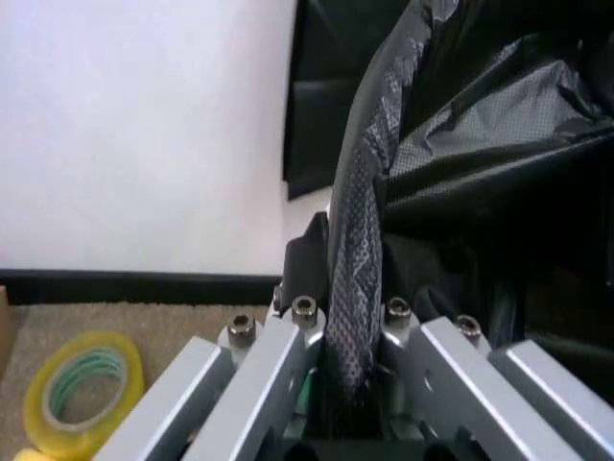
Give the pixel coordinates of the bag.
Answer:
[460,144]

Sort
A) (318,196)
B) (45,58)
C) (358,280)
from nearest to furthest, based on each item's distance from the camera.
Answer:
(358,280)
(45,58)
(318,196)

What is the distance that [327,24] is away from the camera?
312mm

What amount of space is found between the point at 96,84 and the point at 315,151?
25.2 centimetres

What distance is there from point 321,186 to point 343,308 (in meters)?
0.331

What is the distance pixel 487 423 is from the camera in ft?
0.202

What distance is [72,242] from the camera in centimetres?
43.3

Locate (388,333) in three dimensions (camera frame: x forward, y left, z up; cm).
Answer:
(9.0, -2.4, -2.2)

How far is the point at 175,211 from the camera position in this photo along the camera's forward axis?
43.6cm

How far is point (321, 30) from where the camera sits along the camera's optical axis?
0.312 metres

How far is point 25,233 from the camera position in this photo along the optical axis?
0.413 m

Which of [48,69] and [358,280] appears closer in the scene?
[358,280]

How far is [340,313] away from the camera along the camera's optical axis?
0.292 ft

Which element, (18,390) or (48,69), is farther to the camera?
(18,390)

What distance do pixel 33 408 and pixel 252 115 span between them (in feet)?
1.170

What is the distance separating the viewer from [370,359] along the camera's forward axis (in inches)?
3.41

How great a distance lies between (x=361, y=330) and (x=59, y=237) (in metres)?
0.491

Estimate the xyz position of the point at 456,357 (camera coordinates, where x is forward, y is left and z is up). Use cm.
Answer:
(7.2, -3.5, -2.2)

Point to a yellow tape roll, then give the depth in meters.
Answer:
[82, 390], 0.404 meters
